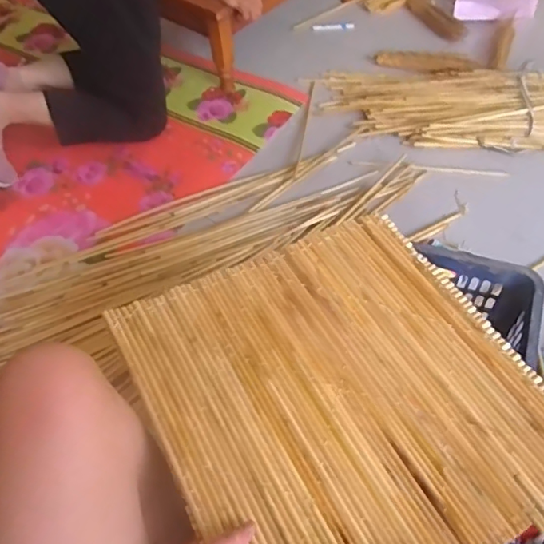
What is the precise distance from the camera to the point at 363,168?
135.0 centimetres

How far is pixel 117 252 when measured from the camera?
3.879ft

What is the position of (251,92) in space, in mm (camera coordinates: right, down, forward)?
(-58, -515, 1561)

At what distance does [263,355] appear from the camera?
0.634m

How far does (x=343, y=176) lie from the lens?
1.334m

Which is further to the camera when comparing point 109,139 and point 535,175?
point 109,139

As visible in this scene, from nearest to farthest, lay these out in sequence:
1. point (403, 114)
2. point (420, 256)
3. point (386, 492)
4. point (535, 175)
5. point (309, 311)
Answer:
point (386, 492) → point (309, 311) → point (420, 256) → point (535, 175) → point (403, 114)

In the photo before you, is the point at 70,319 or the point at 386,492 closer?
the point at 386,492

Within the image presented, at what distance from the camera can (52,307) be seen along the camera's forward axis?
109.8 cm

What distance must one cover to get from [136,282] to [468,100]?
994mm

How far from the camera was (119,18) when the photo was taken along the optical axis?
1.251 metres

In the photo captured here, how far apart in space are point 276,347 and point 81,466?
10.85 inches

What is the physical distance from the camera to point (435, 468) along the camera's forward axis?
21.10 inches

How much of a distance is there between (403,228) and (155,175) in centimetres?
64.1

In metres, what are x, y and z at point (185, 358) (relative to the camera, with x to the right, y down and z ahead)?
(-0.107, 0.109, 0.634)

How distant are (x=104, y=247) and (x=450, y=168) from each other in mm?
867

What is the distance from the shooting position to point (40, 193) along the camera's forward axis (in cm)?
135.0

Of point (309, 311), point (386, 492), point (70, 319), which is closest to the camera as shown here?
point (386, 492)

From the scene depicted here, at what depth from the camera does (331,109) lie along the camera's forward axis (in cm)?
148.2

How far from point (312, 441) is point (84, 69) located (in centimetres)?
117.8

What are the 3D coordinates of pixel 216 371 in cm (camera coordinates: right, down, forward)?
(-6.8, 12.4, 62.0)

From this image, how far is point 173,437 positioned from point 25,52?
1.660 meters
